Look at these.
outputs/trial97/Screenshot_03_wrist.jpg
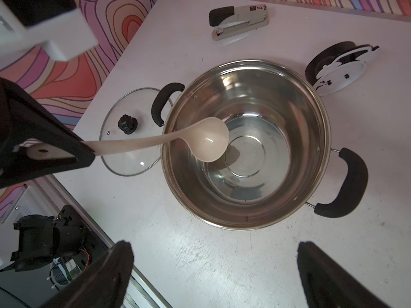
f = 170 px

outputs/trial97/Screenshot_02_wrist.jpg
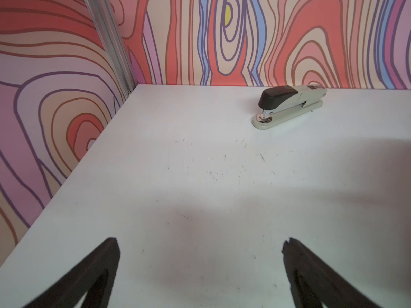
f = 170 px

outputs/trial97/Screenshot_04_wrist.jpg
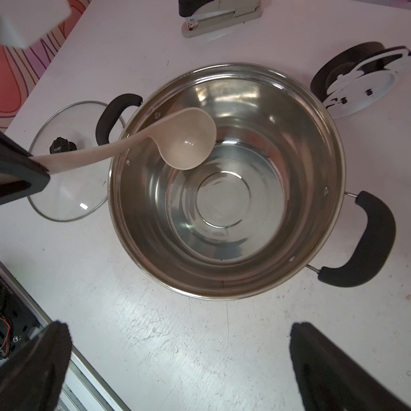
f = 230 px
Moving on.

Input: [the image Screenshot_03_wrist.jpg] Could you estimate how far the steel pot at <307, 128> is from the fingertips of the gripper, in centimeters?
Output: 25.2cm.
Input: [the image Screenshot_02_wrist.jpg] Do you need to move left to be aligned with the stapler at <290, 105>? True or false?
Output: False.
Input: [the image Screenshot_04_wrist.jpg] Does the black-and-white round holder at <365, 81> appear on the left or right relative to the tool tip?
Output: Right.
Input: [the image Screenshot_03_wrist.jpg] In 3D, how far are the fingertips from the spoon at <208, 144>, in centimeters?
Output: 25.7cm.
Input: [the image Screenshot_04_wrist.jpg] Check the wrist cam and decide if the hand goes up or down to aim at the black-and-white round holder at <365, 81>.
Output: Up.
